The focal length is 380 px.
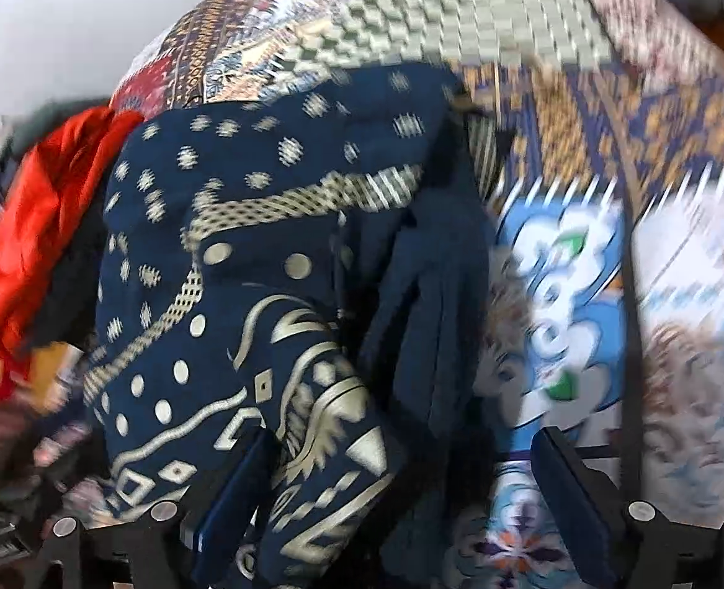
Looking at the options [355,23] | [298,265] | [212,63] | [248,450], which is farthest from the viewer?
[212,63]

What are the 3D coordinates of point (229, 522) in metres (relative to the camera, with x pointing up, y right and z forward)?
(-0.052, -0.032, 0.074)

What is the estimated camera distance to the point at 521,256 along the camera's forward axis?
0.525 ft

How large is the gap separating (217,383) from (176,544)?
0.072m

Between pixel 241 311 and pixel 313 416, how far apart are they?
1.87 inches

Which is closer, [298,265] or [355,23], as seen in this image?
[298,265]

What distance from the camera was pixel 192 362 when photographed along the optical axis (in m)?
0.134

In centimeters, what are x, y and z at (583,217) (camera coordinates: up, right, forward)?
(3.7, 9.9, 15.0)

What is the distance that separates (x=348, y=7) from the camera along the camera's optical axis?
0.315 metres

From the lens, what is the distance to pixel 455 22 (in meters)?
0.262

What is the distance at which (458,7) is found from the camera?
26.7 cm

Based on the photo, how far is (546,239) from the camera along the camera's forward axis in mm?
157

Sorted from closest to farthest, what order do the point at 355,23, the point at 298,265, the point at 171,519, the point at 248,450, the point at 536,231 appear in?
the point at 171,519
the point at 248,450
the point at 298,265
the point at 536,231
the point at 355,23

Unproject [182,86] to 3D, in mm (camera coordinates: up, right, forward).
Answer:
(286, -248, 424)

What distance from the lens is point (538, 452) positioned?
93 millimetres

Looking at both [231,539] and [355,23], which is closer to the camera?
[231,539]

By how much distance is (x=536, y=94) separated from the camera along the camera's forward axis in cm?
19.7

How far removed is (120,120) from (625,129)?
1.444ft

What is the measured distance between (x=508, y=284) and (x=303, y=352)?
0.096 meters

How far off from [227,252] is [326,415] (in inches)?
2.77

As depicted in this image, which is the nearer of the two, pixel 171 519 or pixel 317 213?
pixel 171 519

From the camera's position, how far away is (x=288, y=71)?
265mm

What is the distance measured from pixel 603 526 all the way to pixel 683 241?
116 millimetres
